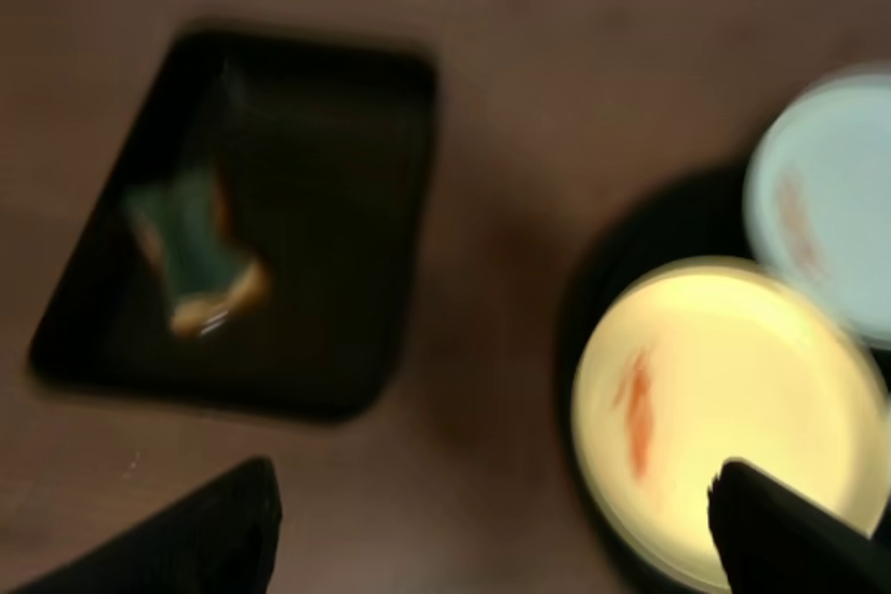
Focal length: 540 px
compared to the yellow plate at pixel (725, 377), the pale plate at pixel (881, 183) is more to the right in this shot.
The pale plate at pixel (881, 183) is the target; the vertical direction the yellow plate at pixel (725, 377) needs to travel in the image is up.
